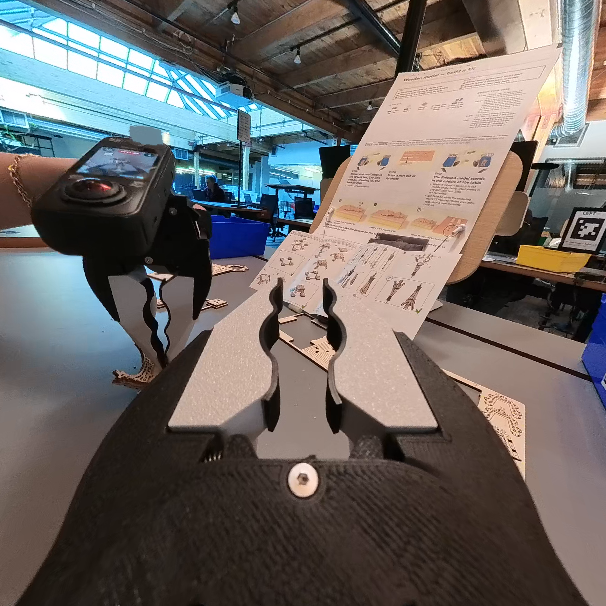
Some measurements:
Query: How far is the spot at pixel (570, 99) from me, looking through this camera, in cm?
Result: 347.4
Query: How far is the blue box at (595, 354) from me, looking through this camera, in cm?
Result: 34.8
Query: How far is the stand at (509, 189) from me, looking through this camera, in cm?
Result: 38.6
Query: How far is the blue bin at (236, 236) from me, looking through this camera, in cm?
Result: 74.5
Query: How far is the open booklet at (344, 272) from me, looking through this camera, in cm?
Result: 44.0
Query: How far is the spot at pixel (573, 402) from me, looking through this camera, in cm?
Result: 28.7
